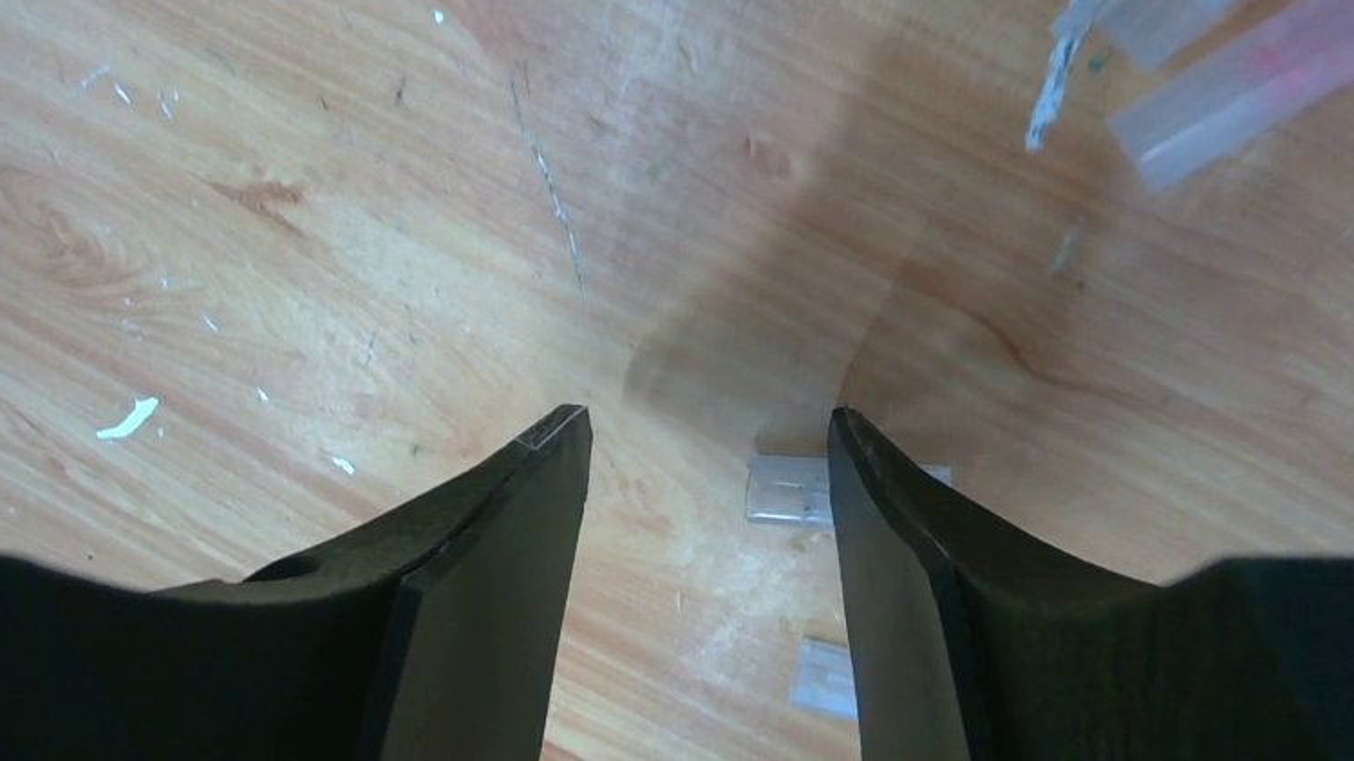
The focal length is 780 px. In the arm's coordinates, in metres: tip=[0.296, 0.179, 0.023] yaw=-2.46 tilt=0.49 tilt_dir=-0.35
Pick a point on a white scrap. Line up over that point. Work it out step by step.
White scrap: at (141, 411)
Going straight down, the gripper lands at: (723, 400)
Error right in the image ≈ -0.167 m
Error up in the image ≈ -0.031 m
Image right, in the arm's axes = (cos(yaw), sin(yaw)) = (cos(-2.46), sin(-2.46)) = (-0.777, -0.630)
Image up, in the arm's axes = (-sin(yaw), cos(yaw)) = (0.630, -0.777)
Move = error right × image right + error up × image up = -0.167 × (-0.777, -0.630) + (-0.031) × (0.630, -0.777) = (0.110, 0.129) m
New position = tip + move = (0.296, 0.179) + (0.110, 0.129) = (0.406, 0.308) m
Length of the move = √(0.110² + 0.129²) = 0.170 m
Already lined up (within 0.02 m)? 0.170 ≥ 0.02, so no
